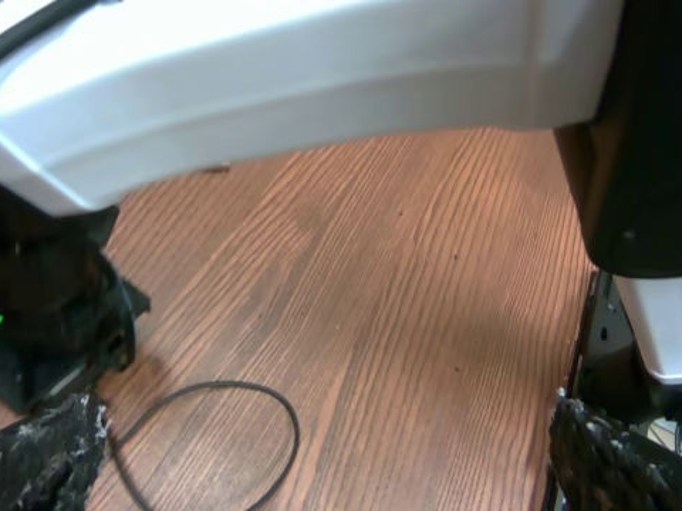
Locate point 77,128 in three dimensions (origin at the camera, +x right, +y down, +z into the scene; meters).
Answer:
(-0.081, -0.039, 0.140)

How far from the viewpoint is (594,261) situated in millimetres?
157

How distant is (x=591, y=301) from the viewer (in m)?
0.504

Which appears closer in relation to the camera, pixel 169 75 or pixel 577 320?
pixel 169 75

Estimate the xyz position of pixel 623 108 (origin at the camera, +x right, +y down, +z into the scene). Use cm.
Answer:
(6.9, -3.6, 11.2)

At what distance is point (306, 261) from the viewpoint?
1.549 ft

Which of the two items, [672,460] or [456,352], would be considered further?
[456,352]

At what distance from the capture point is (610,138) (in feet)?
0.399

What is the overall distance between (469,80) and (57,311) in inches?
9.21

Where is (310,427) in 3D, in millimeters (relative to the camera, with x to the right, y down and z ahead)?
(-26, 147, 391)

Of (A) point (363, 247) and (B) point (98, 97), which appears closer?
(B) point (98, 97)

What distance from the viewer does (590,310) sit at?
49.8 cm

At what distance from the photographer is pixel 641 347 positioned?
0.270 meters

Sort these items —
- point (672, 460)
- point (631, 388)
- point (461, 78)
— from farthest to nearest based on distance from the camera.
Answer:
point (631, 388), point (461, 78), point (672, 460)

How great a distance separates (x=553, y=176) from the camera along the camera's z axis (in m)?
0.612

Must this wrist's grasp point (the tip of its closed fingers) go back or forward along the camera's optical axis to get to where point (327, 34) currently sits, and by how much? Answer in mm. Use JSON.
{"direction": "forward", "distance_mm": 21}

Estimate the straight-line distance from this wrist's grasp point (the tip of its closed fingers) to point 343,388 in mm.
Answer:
330

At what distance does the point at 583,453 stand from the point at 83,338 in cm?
27.3

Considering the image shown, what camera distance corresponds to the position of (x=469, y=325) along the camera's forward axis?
47.2cm

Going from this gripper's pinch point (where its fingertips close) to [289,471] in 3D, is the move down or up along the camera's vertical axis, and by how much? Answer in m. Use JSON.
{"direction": "down", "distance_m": 0.141}

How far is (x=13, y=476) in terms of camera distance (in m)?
0.068

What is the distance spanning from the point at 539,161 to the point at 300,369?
1.425 feet

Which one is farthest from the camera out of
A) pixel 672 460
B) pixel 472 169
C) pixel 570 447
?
pixel 472 169

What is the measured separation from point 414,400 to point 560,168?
0.397m

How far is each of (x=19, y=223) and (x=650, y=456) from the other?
7.96 inches

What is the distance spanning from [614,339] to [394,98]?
0.447 m

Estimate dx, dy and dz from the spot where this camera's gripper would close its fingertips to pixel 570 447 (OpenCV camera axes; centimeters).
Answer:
(4.7, 0.3, -0.6)
